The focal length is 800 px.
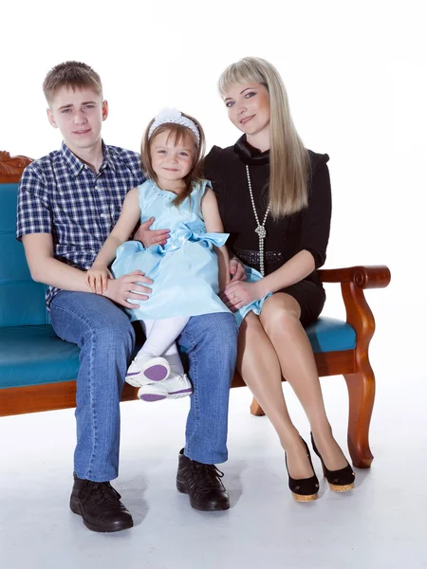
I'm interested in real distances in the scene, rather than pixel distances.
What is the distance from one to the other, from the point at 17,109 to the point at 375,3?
8.09 feet

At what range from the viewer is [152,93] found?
196 inches

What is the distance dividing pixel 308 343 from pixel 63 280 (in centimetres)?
87

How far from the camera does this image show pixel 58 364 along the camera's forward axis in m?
2.54

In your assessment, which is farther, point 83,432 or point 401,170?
point 401,170

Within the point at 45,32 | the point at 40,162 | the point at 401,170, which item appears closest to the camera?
the point at 40,162

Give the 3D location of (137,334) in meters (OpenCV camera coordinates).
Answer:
(-0.26, 0.17, 2.71)

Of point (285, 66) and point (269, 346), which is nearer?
point (269, 346)

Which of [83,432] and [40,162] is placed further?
[40,162]

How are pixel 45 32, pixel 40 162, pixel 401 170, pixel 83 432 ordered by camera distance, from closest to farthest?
pixel 83 432 < pixel 40 162 < pixel 45 32 < pixel 401 170

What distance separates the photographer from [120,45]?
15.9 feet

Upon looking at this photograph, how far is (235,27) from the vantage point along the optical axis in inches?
198

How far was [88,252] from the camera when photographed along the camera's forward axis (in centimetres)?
290

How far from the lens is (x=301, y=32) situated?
17.0 ft

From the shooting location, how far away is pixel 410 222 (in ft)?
18.8

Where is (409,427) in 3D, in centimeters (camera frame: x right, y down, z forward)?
(86, 62, 348)

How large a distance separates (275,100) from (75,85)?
738 mm

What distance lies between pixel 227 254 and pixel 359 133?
2.95 metres

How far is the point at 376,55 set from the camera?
17.6 feet

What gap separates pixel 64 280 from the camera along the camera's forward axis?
8.95 ft

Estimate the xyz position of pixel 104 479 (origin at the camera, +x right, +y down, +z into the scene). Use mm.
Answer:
(-331, 594, 2428)

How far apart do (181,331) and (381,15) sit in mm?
3554

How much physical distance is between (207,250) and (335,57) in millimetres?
3062
